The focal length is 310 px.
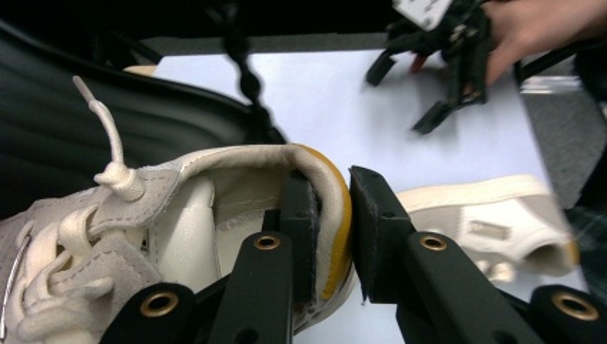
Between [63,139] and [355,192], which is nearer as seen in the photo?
[355,192]

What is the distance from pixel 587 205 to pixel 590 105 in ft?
3.415

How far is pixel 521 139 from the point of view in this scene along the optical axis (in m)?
0.323

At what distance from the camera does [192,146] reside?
21.4 centimetres

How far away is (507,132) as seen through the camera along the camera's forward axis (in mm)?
329

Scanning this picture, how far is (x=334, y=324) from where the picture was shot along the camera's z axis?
24.5 centimetres

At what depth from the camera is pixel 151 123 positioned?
0.214 metres

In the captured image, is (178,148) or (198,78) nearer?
(178,148)

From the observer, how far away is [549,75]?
126.7 centimetres

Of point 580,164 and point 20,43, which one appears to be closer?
point 20,43

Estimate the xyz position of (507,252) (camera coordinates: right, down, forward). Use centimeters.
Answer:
(13.6, 5.4, 20.4)

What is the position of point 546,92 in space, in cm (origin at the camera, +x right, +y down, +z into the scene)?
(97.6, -31.6, 122.8)

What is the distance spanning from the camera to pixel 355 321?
0.245 m

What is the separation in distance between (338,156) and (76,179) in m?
0.236

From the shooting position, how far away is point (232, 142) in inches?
8.92

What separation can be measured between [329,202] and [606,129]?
1.490 meters

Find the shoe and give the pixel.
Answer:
[178,237]

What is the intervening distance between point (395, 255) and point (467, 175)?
272 mm
